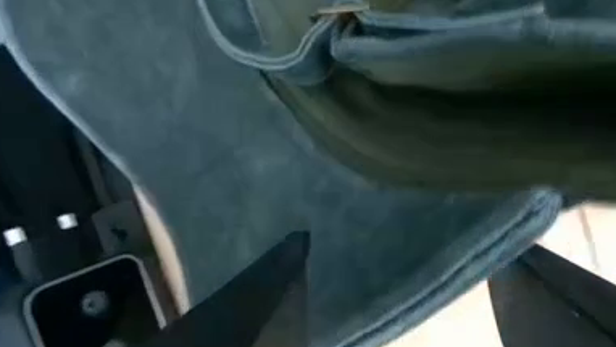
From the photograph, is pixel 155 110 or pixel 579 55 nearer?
pixel 579 55

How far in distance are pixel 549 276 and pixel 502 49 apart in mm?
41

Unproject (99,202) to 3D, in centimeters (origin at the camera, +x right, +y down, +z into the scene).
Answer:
(-8.0, 1.1, 21.2)

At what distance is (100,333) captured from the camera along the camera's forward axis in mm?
191

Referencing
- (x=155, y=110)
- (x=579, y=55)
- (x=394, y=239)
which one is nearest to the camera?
(x=579, y=55)

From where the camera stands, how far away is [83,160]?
0.22 meters

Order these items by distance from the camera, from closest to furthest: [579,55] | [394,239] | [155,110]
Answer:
1. [579,55]
2. [394,239]
3. [155,110]

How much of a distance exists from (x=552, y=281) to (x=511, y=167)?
0.02 metres

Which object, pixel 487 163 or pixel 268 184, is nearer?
pixel 487 163

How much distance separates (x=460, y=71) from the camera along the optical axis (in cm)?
10.7

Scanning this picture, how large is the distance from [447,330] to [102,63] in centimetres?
13.9

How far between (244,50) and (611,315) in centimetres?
11.5

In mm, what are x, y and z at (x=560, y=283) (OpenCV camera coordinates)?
(38, 17, 76)

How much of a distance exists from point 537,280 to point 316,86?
84mm

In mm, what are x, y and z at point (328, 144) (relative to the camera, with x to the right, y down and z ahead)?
(6, -8, 140)

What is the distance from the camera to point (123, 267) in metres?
0.20

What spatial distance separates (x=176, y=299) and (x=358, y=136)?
115 mm

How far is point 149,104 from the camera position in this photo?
0.18 meters

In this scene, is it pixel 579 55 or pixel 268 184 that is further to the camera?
pixel 268 184

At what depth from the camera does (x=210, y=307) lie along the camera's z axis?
74 mm

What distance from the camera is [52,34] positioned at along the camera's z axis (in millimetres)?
172

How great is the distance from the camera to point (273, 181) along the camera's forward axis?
0.16 meters

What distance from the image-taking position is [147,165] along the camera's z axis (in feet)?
0.62
